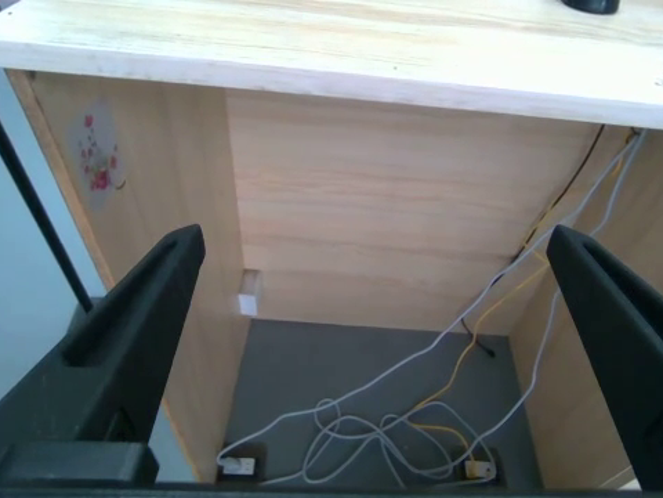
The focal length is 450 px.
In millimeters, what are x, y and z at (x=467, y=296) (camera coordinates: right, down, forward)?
(350, 123, 1181)

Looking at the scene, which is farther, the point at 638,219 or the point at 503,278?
the point at 503,278

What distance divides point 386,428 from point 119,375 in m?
1.105

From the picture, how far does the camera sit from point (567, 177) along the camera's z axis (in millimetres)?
913

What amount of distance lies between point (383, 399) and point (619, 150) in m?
0.749

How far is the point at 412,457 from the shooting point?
1.058 metres

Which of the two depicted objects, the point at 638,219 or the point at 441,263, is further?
the point at 441,263

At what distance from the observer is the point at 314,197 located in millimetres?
980

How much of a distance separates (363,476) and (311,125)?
2.520ft

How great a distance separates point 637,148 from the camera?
2.652 ft

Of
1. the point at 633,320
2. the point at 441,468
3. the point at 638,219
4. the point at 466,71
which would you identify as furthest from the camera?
the point at 441,468

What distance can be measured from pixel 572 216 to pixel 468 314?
0.387 m

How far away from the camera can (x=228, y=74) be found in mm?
270

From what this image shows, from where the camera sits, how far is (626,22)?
1.320ft

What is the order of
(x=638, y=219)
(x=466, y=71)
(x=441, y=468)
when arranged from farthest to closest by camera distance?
(x=441, y=468), (x=638, y=219), (x=466, y=71)

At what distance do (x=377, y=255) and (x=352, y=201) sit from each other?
0.172 metres

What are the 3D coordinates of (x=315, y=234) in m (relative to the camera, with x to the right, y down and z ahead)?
(-0.036, -0.032, 1.056)

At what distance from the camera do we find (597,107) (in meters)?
0.269

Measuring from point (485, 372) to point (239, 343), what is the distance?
641 millimetres

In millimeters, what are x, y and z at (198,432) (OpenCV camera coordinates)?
(-237, 325, 825)

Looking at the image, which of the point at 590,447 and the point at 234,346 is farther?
the point at 234,346

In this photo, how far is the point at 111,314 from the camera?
9.6cm

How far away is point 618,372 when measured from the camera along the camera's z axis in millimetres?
100
